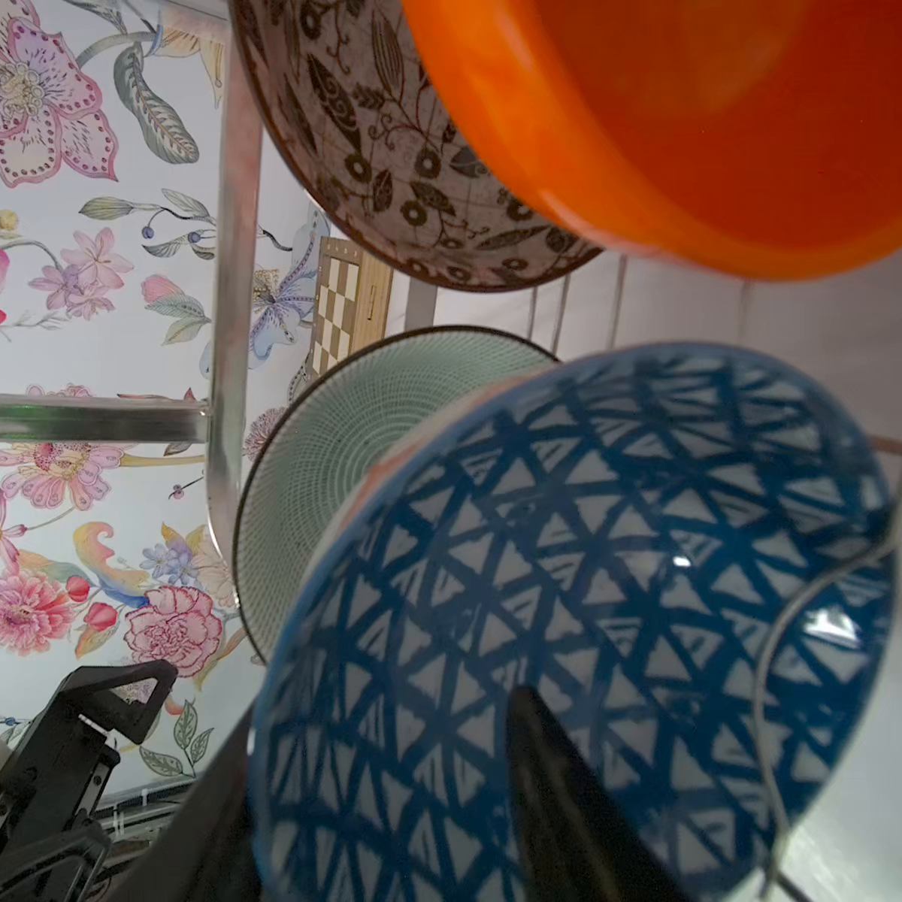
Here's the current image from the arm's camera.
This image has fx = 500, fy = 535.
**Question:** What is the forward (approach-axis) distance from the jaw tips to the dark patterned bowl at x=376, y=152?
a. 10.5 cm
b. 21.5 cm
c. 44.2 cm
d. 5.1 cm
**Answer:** a.

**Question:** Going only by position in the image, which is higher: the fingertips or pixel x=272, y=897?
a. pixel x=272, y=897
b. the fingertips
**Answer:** b.

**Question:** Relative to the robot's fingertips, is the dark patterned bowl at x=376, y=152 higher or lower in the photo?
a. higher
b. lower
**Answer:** a.

